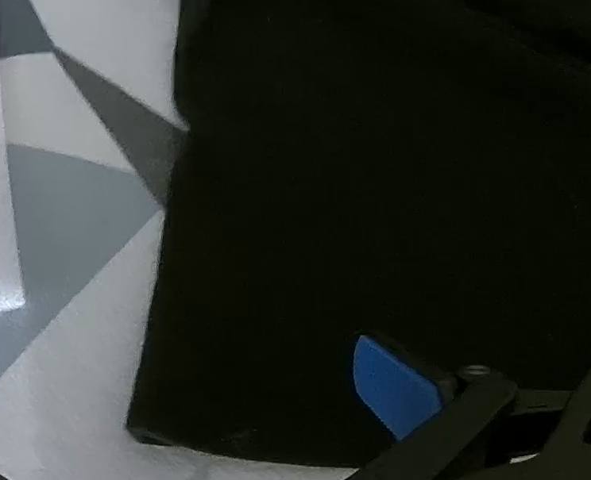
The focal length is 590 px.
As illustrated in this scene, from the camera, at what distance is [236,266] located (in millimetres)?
219

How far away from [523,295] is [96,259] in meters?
0.201

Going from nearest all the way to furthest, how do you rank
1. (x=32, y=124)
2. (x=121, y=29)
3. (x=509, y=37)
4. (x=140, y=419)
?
(x=140, y=419) → (x=32, y=124) → (x=121, y=29) → (x=509, y=37)

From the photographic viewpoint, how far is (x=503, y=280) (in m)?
0.277

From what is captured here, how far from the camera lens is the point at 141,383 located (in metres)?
0.184

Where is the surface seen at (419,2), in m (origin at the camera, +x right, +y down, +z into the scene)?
(0.081, -0.142, 0.337)

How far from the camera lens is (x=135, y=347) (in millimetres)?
194

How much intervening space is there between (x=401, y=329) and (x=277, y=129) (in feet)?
0.332

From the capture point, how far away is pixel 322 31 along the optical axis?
0.992 feet

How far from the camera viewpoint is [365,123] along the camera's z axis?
0.283 meters

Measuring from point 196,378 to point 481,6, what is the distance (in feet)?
1.083

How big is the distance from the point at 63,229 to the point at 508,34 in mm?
316

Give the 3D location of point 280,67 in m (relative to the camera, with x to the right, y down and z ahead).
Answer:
(-0.006, -0.082, 0.277)

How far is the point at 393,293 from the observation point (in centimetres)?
24.4

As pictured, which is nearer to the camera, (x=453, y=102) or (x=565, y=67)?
(x=453, y=102)

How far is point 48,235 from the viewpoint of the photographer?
0.652ft

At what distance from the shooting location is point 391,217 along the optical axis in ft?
0.861

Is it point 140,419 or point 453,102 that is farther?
point 453,102

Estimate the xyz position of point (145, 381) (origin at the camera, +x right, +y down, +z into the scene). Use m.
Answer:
(-0.047, 0.047, 0.185)

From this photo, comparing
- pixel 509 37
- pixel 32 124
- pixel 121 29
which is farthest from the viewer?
pixel 509 37

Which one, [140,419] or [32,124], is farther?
[32,124]

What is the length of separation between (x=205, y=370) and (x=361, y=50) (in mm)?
197

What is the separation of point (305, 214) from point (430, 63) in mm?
149
